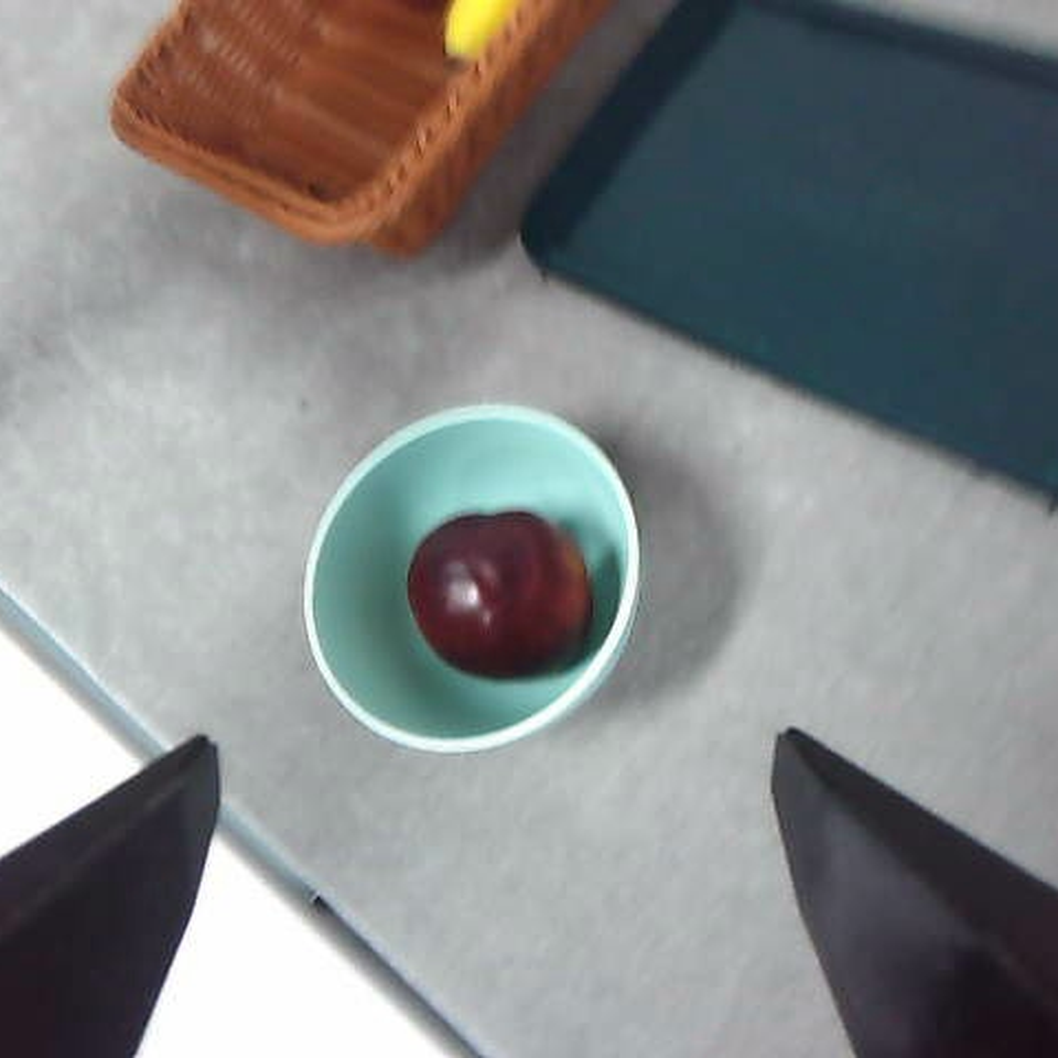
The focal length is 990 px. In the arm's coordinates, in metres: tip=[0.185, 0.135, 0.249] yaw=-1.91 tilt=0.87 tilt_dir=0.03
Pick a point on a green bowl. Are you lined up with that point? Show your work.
Green bowl: at (490, 457)
Going straight down, the gripper lands at: (772, 899)
Gap right in the picture: about -0.081 m
Gap up in the picture: about 0.152 m
Picture right, in the arm's axes = (cos(yaw), sin(yaw)) = (cos(-1.91), sin(-1.91)) = (-0.333, -0.943)
Picture up, in the arm's axes = (-sin(yaw), cos(yaw)) = (0.943, -0.333)
Move = gap right * picture right + gap up * picture up = -0.081 * (-0.333, -0.943) + 0.152 * (0.943, -0.333) = (0.170, 0.026) m
Goal = tip + move = (0.185, 0.135) + (0.170, 0.026) = (0.355, 0.161) m
Length of the move = sqrt(0.170^2 + 0.026^2) = 0.172 m
Lined up (within 0.02 m)? 0.172 >= 0.02, so no
